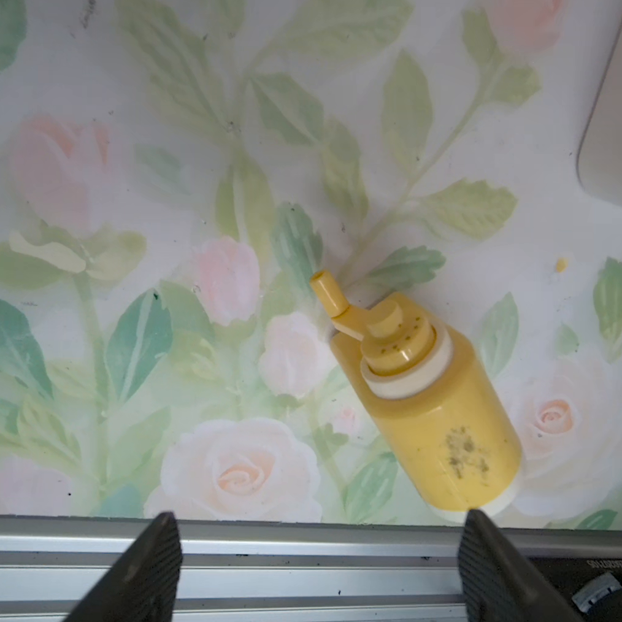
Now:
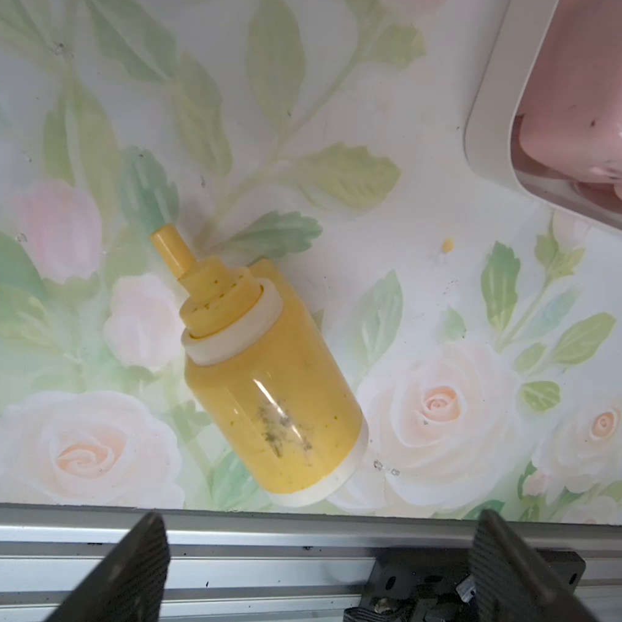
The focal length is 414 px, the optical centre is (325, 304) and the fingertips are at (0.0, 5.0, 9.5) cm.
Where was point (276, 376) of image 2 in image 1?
[461, 407]
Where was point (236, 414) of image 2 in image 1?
[423, 441]
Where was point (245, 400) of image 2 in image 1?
[433, 429]
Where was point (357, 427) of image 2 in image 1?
[519, 448]
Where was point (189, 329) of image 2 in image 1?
[371, 366]
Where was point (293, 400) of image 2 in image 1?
[474, 427]
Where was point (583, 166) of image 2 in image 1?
out of view
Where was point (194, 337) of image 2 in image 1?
[379, 374]
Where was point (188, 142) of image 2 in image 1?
[331, 193]
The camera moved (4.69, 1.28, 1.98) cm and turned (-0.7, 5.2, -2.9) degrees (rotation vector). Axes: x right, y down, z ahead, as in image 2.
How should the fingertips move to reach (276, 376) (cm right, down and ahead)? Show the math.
Same point in image 1: (461, 407)
Lens distortion: small
Corrected for the turn = (461, 407) rotated by (0.7, -5.2, 2.9) degrees = (415, 405)
Shift in x = 415 - 276 = 139 px
Pixels from centre = 415 - 325 = 90 px
Depth = (focal length * move right - pixels from centre * move ahead) / shift = (414 * 4.69 - 90 * 1.98) / 139 = (1941.66 - 178.2) / 139 = 1763.46 / 139 = 12.7 cm
Right of the camera = (x - centre x) * depth / focal length = (276 - 325) * 12.7 / 414 = -1.5 cm
Down from the camera = (y - centre y) * depth / focal length = (376 - 304) * 12.7 / 414 = 2.2 cm
From the fingertips = (right, down, depth) - fingertips = (-1.5, 2.2, 12.7) - (0.0, 5.0, 9.5) = (-1.5, -2.8, 3.2) cm
Would closing now pinch that exact spot? no
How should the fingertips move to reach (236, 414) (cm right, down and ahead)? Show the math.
Same point in image 1: (423, 441)
Lens distortion: small
Corrected for the turn = (423, 441) rotated by (0.7, -5.2, 2.9) degrees = (377, 437)
Shift in x = 377 - 236 = 141 px
Pixels from centre = 377 - 325 = 52 px
Depth = (focal length * move right - pixels from centre * move ahead) / shift = (414 * 4.69 - 52 * 1.98) / 141 = (1941.66 - 102.96) / 141 = 1838.7 / 141 = 13.0 cm
Right of the camera: about -2.8 cm
Down from the camera: about 3.2 cm
From the fingertips = (right, down, depth) - fingertips = (-2.8, 3.2, 13.0) - (0.0, 5.0, 9.5) = (-2.8, -1.8, 3.5) cm
Would closing now pinch that exact spot? no
